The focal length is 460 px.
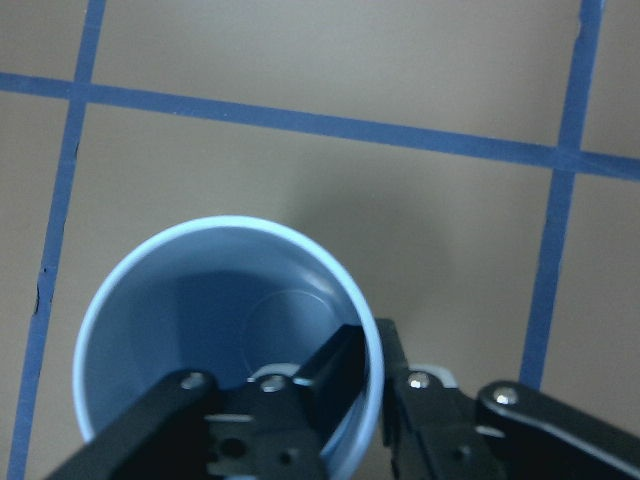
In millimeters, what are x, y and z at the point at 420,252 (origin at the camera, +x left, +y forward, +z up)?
(-44, 211, -6)

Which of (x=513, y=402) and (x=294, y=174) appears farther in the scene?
(x=294, y=174)

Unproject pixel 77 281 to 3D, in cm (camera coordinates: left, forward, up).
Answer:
(12.7, 23.7, -2.2)

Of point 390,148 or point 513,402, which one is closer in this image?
point 513,402

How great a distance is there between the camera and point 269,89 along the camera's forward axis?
226mm

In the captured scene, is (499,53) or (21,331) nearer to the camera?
(499,53)

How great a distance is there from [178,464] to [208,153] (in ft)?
0.519

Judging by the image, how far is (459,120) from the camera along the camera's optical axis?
0.213 meters

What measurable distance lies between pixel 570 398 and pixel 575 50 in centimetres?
15.5

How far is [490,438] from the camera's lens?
0.347 ft

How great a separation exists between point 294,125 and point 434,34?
0.257ft

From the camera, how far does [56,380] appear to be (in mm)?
235

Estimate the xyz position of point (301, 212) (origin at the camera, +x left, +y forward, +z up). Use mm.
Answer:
(11, 221, 13)

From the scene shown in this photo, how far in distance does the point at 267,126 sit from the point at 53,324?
15.0 centimetres

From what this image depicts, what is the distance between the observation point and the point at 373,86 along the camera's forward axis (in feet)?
0.719

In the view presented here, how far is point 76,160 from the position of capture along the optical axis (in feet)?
0.785

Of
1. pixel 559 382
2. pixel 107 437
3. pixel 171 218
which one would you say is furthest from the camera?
pixel 171 218

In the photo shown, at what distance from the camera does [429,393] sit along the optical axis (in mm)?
106

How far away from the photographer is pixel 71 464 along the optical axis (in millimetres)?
85

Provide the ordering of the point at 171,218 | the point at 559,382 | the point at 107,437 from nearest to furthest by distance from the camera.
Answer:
1. the point at 107,437
2. the point at 559,382
3. the point at 171,218

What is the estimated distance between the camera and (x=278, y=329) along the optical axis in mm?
215

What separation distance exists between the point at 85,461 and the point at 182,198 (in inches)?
6.22

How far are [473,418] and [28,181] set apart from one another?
0.240 m
